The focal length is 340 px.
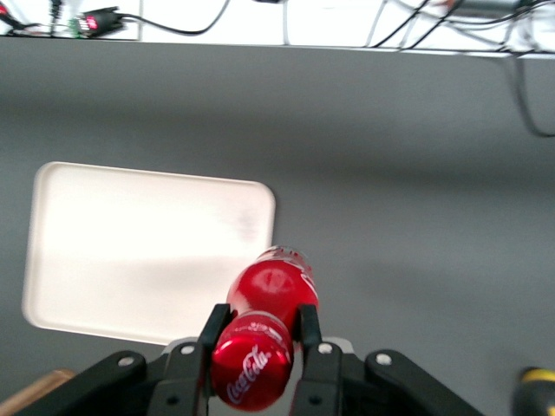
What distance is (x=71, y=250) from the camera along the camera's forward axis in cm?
52.5

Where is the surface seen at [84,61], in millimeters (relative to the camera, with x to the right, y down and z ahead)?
(-311, -232, 523)

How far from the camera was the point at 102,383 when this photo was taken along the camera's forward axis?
9.3cm

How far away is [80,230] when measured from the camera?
1.720ft

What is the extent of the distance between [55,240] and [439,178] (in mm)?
601

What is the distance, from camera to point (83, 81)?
0.523m

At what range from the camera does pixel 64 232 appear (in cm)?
52.6

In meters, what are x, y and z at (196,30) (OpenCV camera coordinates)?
(-0.136, -0.284, 0.529)

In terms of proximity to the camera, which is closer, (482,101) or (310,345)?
(310,345)

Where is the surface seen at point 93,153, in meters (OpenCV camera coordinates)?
(-0.296, -0.086, 0.522)

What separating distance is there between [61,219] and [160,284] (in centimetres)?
19.2

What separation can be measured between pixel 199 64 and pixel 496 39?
44.8 cm

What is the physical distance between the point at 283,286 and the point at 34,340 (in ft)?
1.881

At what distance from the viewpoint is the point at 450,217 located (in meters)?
0.492

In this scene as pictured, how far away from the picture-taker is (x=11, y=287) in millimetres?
531

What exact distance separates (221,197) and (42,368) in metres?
0.400

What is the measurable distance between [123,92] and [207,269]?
307 millimetres

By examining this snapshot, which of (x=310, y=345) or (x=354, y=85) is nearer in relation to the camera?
(x=310, y=345)

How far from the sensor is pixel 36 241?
0.529 meters

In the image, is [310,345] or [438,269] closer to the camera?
[310,345]

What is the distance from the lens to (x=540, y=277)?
485 mm
